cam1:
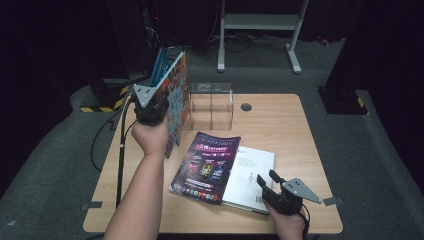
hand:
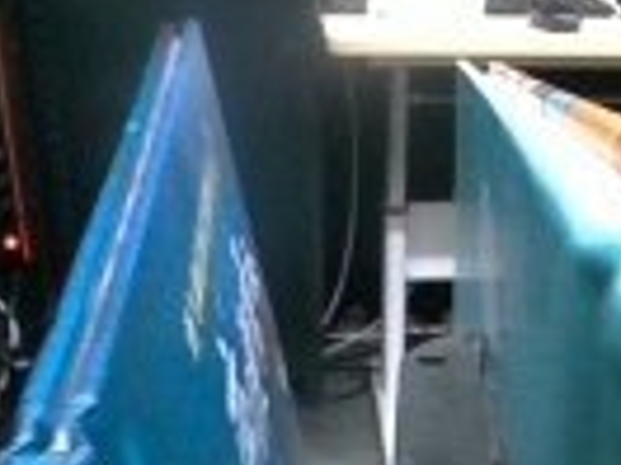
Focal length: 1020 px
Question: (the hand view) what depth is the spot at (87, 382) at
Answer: 0.10 meters.

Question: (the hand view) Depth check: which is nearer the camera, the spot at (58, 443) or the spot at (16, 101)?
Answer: The spot at (58, 443).

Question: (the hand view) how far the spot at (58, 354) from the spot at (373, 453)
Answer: 1.72 meters.

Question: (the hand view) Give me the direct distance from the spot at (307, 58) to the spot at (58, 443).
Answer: 1.44 meters.

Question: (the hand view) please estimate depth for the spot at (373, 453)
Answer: 1.77 meters.

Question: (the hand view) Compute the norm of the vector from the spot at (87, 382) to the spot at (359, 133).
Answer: 1.82 meters.

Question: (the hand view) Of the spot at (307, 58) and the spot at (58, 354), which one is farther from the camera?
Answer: The spot at (307, 58).

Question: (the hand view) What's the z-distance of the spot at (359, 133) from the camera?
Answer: 1.90 meters.

